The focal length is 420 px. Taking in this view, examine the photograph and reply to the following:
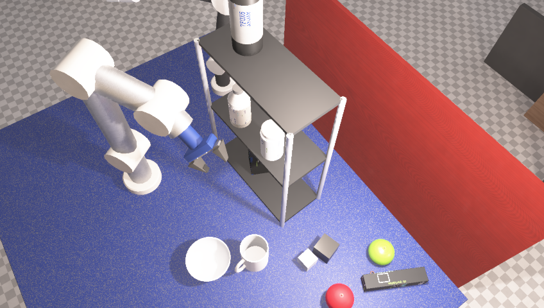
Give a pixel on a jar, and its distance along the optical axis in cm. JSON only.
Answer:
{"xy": [271, 140], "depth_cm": 107.3}

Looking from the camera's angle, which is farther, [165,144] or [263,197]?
[165,144]

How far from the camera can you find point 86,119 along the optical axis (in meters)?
1.557

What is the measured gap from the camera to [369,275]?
1237 mm

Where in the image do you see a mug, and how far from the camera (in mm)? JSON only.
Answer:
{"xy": [253, 253], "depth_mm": 1302}

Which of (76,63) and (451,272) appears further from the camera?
(451,272)

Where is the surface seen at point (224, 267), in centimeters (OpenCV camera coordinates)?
(-14.3, 34.5, 126.0)

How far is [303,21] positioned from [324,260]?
1122 millimetres

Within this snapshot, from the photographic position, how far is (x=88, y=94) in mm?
934

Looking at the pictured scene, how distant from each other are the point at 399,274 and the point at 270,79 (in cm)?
70.9

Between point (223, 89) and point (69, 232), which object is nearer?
point (69, 232)

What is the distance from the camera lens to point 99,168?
145.1cm

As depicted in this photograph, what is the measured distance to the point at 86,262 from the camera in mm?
1285

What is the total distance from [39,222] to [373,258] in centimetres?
106.6

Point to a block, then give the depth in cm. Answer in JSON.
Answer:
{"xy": [325, 248], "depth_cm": 125.7}

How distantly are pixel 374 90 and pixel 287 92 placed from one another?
856 mm

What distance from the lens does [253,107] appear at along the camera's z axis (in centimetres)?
125.5

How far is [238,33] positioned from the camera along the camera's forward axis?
37.32 inches

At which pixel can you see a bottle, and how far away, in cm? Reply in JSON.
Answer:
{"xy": [239, 107], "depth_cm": 113.1}

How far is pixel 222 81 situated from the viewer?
157.2 centimetres

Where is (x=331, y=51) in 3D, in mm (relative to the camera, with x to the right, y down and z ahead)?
(261, -454, 1833)
